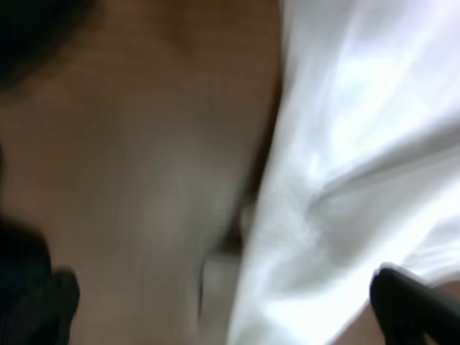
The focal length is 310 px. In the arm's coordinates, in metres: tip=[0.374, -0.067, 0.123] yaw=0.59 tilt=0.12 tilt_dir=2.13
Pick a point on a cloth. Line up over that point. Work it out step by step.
Cloth: pixel (397, 182)
Where the gripper would land: (223, 158)
Error right in the image ≈ 0.127 m
Error up in the image ≈ -0.017 m
Image right, in the arm's axes = (cos(yaw), sin(yaw)) = (cos(0.59), sin(0.59)) = (0.831, 0.556)
Image up, in the arm's axes = (-sin(yaw), cos(yaw)) = (-0.556, 0.831)
Move = error right × image right + error up × image up = 0.127 × (0.831, 0.556) + (-0.017) × (-0.556, 0.831) = (0.115, 0.056) m
New position = tip + move = (0.374, -0.067) + (0.115, 0.056) = (0.489, -0.011) m
Length of the move = √(0.115² + 0.056²) = 0.128 m
Already lined up (within 0.02 m)? 0.128 ≥ 0.02, so no
